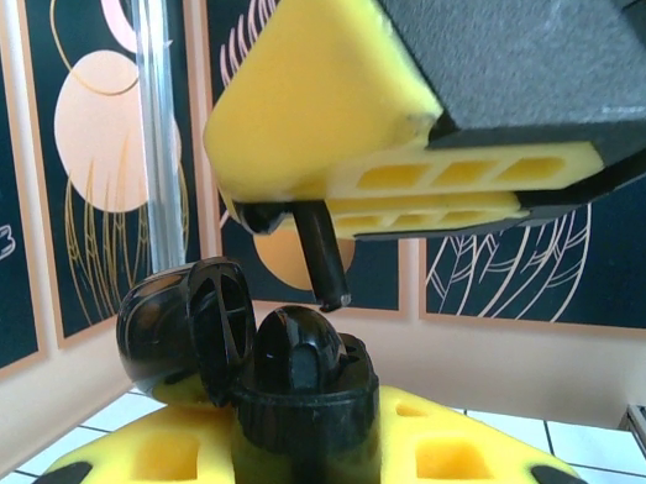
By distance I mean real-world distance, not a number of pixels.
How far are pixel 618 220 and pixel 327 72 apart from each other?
708 mm

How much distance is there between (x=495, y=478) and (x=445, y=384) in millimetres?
748

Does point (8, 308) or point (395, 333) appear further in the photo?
point (395, 333)

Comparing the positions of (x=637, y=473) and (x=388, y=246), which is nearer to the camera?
(x=637, y=473)

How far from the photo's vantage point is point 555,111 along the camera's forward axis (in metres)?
0.064

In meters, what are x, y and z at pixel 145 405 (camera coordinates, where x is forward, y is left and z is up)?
(0.709, 0.261, -0.240)

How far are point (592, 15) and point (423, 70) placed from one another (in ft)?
0.084

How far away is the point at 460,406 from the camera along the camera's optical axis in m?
0.762

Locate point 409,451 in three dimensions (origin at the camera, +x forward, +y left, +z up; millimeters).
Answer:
(68, -12, -29)

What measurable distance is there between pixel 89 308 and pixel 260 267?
0.275m

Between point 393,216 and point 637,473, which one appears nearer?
point 393,216

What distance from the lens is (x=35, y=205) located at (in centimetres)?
62.0

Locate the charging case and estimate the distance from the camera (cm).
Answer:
(304,429), 6.2 cm

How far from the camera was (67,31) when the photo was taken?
0.658 m

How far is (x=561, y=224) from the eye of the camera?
2.235 feet

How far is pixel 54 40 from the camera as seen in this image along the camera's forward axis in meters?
0.638

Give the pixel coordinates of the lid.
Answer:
(185, 331)

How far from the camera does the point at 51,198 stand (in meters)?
0.643

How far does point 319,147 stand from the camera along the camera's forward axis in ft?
0.233
